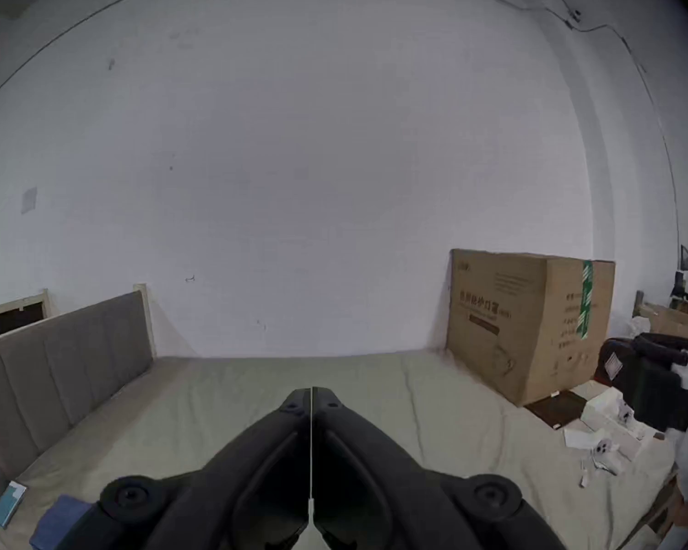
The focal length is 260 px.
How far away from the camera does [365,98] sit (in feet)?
3.506

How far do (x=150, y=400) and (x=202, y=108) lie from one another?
4.273 ft

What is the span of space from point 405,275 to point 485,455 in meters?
0.835

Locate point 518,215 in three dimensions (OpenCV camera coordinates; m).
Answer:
(0.988, -0.334, 1.244)

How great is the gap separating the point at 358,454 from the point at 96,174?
1685mm

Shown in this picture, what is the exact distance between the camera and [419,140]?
112.9cm

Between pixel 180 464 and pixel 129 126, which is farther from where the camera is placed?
pixel 129 126

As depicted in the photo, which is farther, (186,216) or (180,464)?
(186,216)

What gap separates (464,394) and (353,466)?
94.7 cm

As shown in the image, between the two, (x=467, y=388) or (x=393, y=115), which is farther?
(x=393, y=115)

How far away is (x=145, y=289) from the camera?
1012 mm

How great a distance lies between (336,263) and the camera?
45.30 inches

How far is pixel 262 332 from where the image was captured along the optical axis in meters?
1.135

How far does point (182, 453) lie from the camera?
0.475 metres

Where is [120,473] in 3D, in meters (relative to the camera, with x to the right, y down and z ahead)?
(-0.520, 0.486, 0.336)

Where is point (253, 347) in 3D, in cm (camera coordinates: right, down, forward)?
(-41.7, 34.4, 113.6)

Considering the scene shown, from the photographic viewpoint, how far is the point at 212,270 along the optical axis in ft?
3.511

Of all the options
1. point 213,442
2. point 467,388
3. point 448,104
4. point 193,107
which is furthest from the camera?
point 448,104

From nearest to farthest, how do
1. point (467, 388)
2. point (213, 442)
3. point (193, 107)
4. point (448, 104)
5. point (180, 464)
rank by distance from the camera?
1. point (180, 464)
2. point (213, 442)
3. point (467, 388)
4. point (193, 107)
5. point (448, 104)

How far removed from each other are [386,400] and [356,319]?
44.9cm

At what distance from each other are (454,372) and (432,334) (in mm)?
293

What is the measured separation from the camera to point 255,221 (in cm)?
107.6

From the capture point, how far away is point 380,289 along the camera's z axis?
3.918ft
